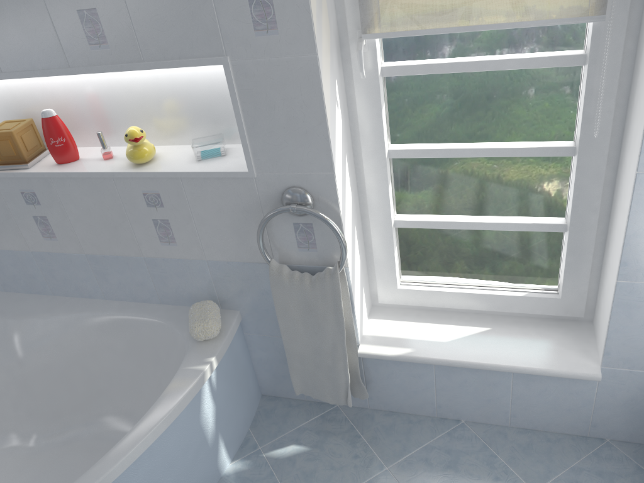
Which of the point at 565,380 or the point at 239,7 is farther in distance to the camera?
the point at 565,380

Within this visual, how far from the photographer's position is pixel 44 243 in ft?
6.86

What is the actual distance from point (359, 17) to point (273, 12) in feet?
0.85

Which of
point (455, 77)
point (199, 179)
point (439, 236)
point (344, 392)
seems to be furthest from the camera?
point (344, 392)

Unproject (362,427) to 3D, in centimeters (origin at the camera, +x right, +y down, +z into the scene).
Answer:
(15, 68, 205)

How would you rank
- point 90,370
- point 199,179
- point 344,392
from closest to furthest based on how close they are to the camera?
1. point 199,179
2. point 344,392
3. point 90,370

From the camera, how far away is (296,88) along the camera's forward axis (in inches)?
57.7

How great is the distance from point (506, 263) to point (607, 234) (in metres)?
0.31

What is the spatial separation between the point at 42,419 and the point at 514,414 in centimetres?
177

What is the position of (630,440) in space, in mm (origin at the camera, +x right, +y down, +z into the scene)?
(1021, 659, 1845)

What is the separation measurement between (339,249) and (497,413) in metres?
0.83

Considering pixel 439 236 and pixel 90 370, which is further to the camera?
pixel 90 370

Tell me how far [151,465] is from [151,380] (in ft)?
1.64

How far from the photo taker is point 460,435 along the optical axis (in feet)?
6.45

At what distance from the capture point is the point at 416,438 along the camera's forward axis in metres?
1.98

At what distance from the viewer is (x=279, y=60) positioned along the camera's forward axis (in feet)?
4.71

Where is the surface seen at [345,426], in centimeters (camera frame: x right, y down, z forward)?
(9, 69, 207)

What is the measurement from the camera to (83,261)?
209cm

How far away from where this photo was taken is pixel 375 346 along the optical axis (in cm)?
192

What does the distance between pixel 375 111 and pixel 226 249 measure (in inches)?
26.1

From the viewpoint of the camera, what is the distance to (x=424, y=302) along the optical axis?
200cm

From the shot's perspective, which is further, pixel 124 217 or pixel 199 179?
pixel 124 217

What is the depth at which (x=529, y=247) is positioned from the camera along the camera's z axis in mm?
1775
